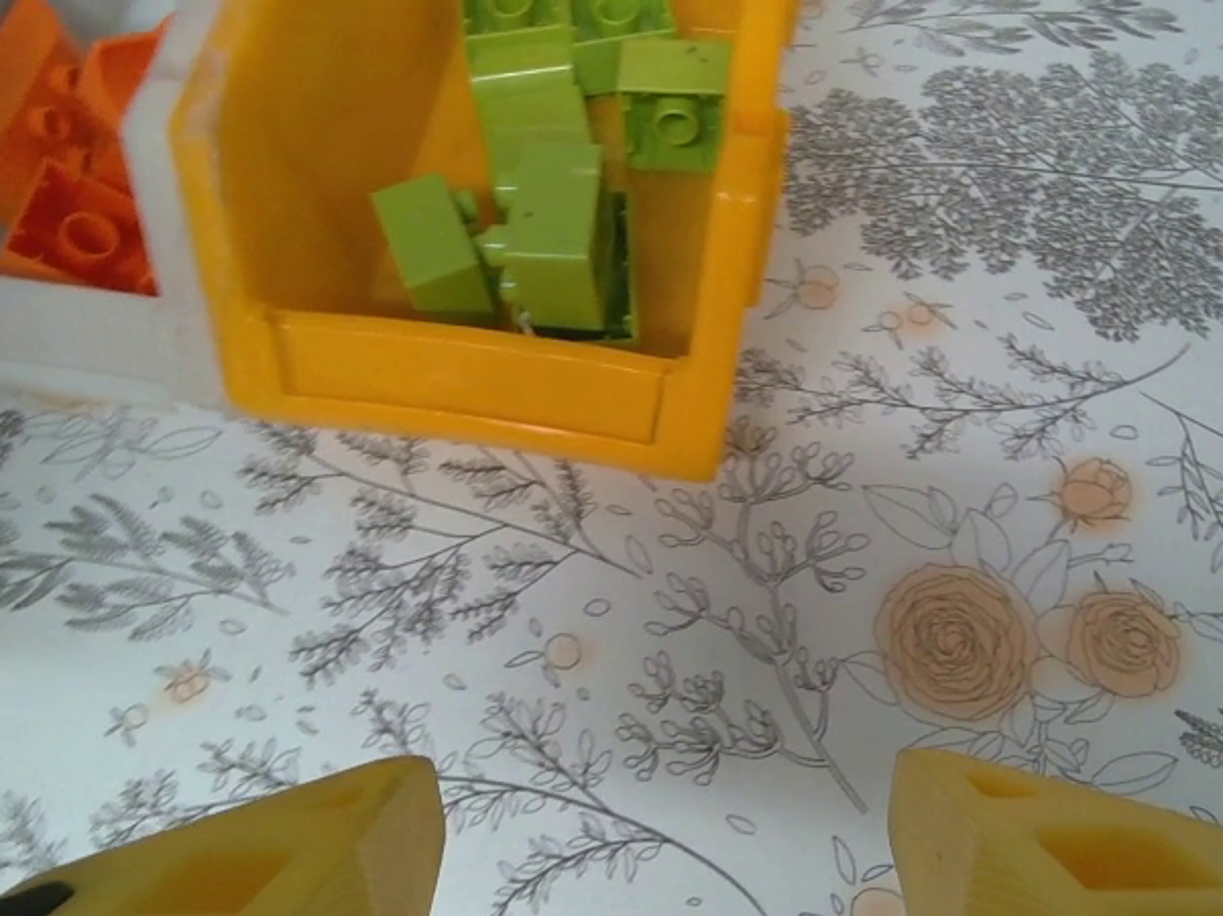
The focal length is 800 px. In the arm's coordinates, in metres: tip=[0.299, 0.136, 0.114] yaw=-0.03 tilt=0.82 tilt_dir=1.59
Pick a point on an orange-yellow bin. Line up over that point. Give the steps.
Orange-yellow bin: pixel (489, 385)
Going straight down, the gripper lands at: (686, 799)
Offset right in the picture ≈ -0.041 m
Offset up in the picture ≈ 0.087 m
Picture right, in the arm's axes = (cos(yaw), sin(yaw)) = (cos(-0.03), sin(-0.03)) = (1.000, -0.030)
Picture up, in the arm's axes = (-sin(yaw), cos(yaw)) = (0.030, 1.000)
Move = offset right · picture right + offset up · picture up = -0.041 · (1.000, -0.030) + 0.087 · (0.030, 1.000) = (-0.038, 0.088) m
Target = tip + move = (0.299, 0.136) + (-0.038, 0.088) = (0.261, 0.224) m
Distance to move = √((-0.038)² + 0.088²) = 0.096 m
Lined up already (within 0.02 m)? 0.096 ≥ 0.02, so no
